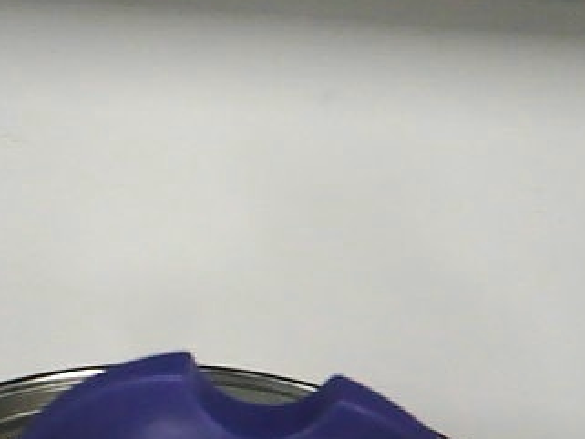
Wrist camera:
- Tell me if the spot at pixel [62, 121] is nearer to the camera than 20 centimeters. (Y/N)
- N
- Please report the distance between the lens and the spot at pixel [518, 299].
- about 44.4 centimeters
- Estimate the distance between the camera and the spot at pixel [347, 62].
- about 37.2 centimeters
